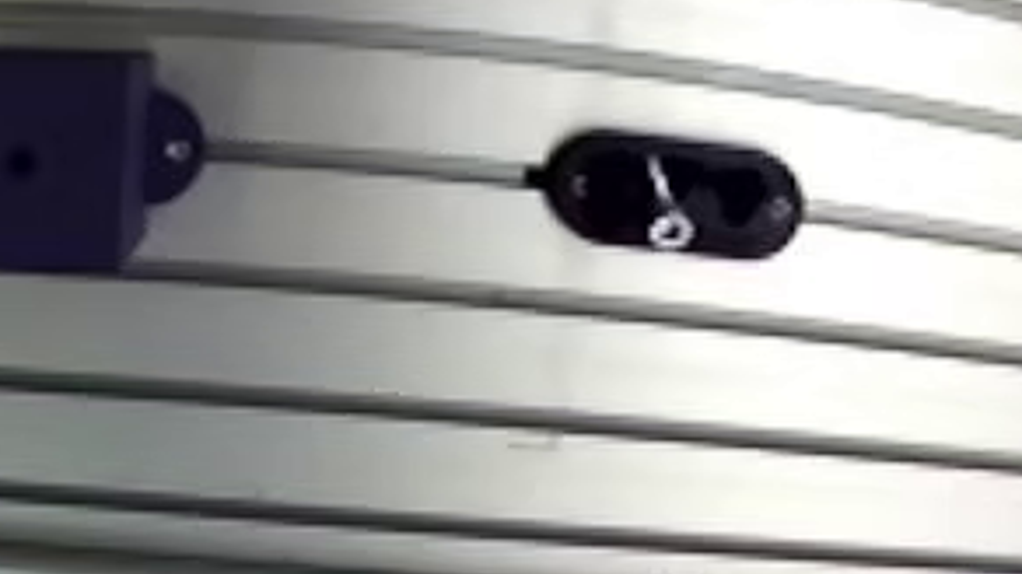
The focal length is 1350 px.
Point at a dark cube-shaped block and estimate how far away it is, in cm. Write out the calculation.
Pixel: (29, 141)
Endpoints: (25, 271), (36, 50)
Span in the image = √((36 − 25)² + (271 − 50)²) = 221 px
Actual span ≈ 7.8 cm
Depth = focal length × actual span ÷ span in the image = 1350 × 7.8 ÷ 221 = 47.6 cm
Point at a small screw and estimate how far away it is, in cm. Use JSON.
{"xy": [673, 229], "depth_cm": 47.6}
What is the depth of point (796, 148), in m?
0.52
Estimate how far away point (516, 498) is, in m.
0.57
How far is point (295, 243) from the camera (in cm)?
53.1
